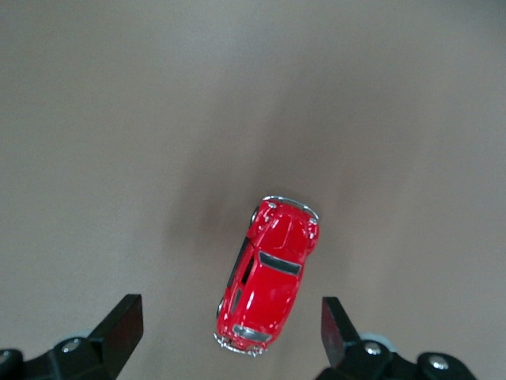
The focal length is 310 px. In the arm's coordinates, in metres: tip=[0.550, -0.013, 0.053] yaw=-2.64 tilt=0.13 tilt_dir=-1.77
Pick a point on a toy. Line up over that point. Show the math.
Toy: at (269, 276)
Where the gripper would land: (233, 283)
Error right in the picture ≈ 0.022 m
Error up in the picture ≈ 0.007 m
Picture right, in the arm's axes = (cos(yaw), sin(yaw)) = (cos(-2.64), sin(-2.64)) = (-0.877, -0.481)
Picture up, in the arm's axes = (-sin(yaw), cos(yaw)) = (0.481, -0.877)
Move = error right * picture right + error up * picture up = 0.022 * (-0.877, -0.481) + 0.007 * (0.481, -0.877) = (-0.016, -0.017) m
Target = tip + move = (0.550, -0.013) + (-0.016, -0.017) = (0.534, -0.030) m
Distance to move = sqrt((-0.016)^2 + (-0.017)^2) = 0.023 m
Lined up already (within 0.02 m)? 0.023 >= 0.02, so no
